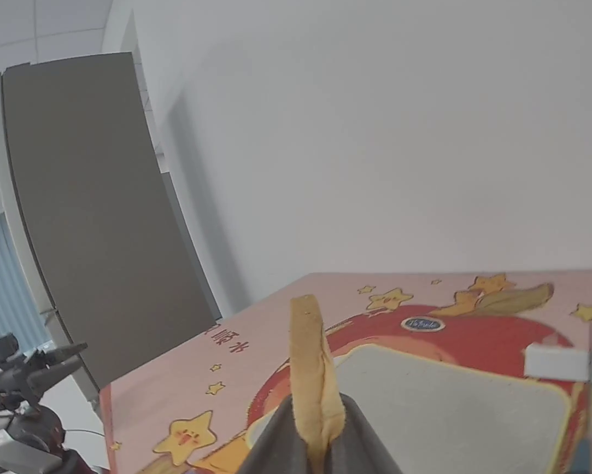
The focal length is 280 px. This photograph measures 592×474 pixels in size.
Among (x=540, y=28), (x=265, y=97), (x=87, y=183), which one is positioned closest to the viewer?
(x=540, y=28)

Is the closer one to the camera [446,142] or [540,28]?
[540,28]

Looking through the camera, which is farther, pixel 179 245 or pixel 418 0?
pixel 179 245

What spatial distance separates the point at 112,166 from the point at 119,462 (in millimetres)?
855

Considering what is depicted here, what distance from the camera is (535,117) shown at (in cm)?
30.8

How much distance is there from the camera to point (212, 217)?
46.58 inches

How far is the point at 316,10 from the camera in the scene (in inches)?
20.39

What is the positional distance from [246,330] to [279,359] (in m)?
0.163

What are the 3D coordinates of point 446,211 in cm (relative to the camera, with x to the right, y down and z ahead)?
(26.7, -4.7, 46.1)

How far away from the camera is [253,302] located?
1138mm

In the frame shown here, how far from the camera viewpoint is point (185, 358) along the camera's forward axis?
1.646 feet

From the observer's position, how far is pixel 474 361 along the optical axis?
248 mm

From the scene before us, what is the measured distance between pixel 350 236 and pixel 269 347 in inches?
12.79

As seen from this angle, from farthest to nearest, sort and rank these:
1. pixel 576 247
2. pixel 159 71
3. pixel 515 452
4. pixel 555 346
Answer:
1. pixel 159 71
2. pixel 576 247
3. pixel 555 346
4. pixel 515 452

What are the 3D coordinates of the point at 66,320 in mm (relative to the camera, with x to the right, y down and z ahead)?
(-702, 242, 713)

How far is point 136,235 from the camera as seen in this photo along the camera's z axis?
87.1 centimetres

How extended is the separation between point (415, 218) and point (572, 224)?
0.273 metres

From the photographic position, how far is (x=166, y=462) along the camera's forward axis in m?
0.246

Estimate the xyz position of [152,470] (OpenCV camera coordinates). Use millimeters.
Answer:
(-163, 252, 236)

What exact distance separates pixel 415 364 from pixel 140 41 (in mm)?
1949

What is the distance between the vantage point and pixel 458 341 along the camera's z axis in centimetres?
29.4

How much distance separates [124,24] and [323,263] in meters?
2.038

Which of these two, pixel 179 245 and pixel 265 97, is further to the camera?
pixel 179 245
